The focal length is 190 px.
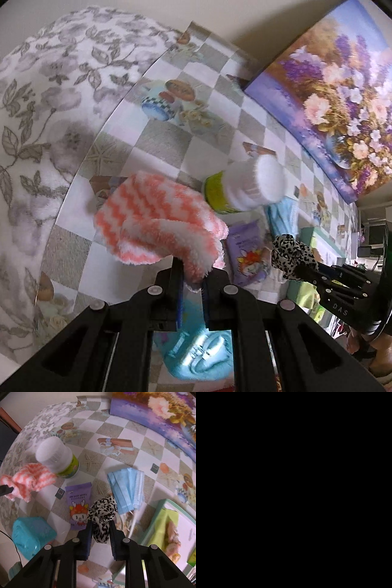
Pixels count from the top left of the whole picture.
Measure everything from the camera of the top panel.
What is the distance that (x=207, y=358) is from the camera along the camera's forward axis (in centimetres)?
12.1

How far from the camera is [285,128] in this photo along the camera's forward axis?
39.6cm

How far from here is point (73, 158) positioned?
18.1 centimetres

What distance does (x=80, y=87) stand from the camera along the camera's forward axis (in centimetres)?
19.4

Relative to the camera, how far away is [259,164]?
0.549 feet

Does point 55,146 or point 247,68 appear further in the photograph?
point 247,68

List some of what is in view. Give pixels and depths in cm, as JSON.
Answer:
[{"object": "fluffy orange-and-white zigzag cloth", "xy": [156, 223], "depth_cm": 11.3}]

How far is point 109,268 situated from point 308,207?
0.42 meters

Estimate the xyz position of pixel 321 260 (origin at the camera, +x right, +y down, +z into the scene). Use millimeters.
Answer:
(286, 140, 329)

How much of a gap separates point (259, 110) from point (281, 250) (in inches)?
11.50

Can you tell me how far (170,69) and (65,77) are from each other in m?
0.18

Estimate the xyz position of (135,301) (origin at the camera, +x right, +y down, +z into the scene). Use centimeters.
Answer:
(-2.4, 4.3, 6.3)

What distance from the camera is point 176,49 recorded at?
0.29 metres

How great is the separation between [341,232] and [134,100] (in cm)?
69.5

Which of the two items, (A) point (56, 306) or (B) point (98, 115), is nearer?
(A) point (56, 306)

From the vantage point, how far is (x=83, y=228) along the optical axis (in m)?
0.17

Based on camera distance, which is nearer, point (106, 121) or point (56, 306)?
point (56, 306)

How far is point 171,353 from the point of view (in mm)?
118
